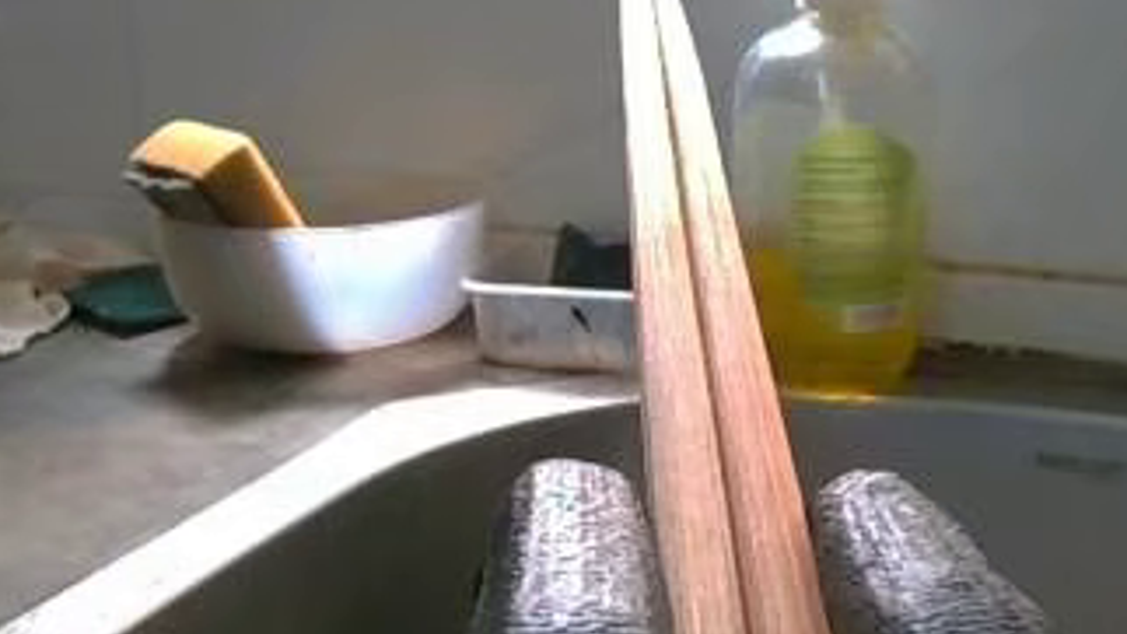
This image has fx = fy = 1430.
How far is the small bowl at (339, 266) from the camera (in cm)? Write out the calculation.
Physical span ≈ 12.3 cm
Endpoints: (162, 266), (470, 266)
Apparent span = 470 − 162 = 308 px
Distance = focal length × physical span / apparent span = 1430 × 12.3 / 308 = 57.1 cm
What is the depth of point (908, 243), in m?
0.503
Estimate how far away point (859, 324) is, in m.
0.508
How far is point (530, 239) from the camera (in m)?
0.614
